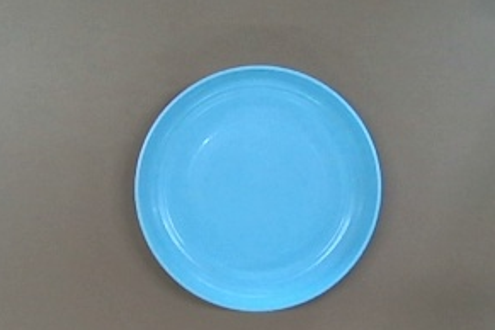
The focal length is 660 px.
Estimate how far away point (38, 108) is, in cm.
54.8
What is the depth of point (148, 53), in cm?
54.1
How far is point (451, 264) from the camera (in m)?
0.561
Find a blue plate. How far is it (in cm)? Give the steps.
Position in the image: (259, 182)
Endpoints: (135, 188), (380, 188)
Apparent size = 380 - 135 = 245 px
True size ≈ 20.0 cm
Distance from the camera = focal length · true size / apparent size = 660 · 20.0 / 245 = 53.9 cm
